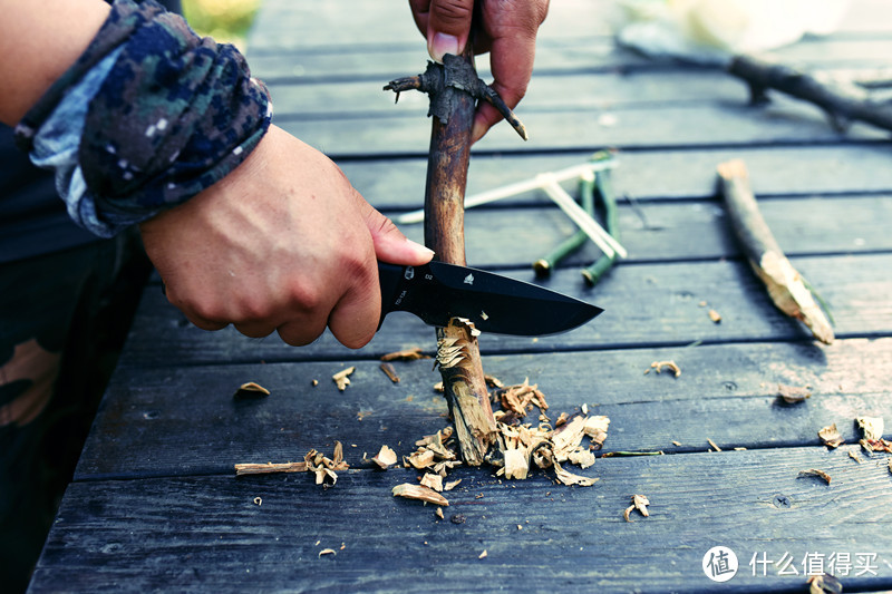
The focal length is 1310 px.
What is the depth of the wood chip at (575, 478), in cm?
57.6
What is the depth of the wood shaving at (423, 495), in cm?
56.8
